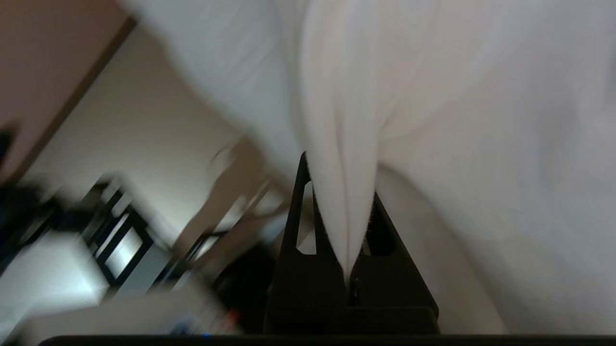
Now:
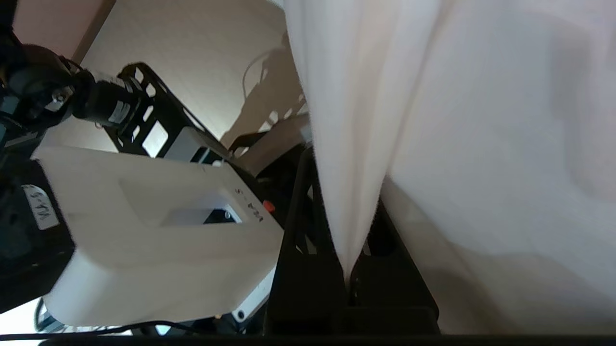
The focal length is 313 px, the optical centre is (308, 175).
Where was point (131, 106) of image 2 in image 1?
[105, 217]
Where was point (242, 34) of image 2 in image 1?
[212, 128]
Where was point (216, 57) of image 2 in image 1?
[187, 147]
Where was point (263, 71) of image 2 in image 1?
[231, 158]
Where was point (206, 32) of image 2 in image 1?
[177, 123]
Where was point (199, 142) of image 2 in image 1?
[169, 258]
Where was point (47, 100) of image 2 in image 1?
[24, 228]
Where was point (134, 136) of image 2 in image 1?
[104, 247]
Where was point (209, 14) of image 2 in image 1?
[180, 108]
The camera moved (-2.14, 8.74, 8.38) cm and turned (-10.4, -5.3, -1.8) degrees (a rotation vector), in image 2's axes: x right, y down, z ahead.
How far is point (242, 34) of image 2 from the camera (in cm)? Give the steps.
Match in image 1: (212, 128)
Lens distortion: small
Without the rotation = (212, 128) rotated by (10.4, 5.3, 1.8) degrees = (242, 67)
Disparity in y = 67 − 34 = 33 px
Pixels from centre = 67 − 175 = -108 px
Depth = (focal length × move down − pixels from centre × move ahead) / disparity = (313 × 8.74 − (-108) × 8.38) / 33 = (2735.62 − (-905.04)) / 33 = 3640.66 / 33 = 110.3 cm
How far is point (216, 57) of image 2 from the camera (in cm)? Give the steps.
Match in image 1: (187, 147)
Lens distortion: small
Without the rotation = (187, 147) rotated by (10.4, 5.3, 1.8) degrees = (218, 87)
Disparity in y = 87 − 57 = 30 px
Pixels from centre = 87 − 175 = -88 px
Depth = (focal length × move down − pixels from centre × move ahead) / disparity = (313 × 8.74 − (-88) × 8.38) / 30 = (2735.62 − (-737.44)) / 30 = 3473.06 / 30 = 115.8 cm
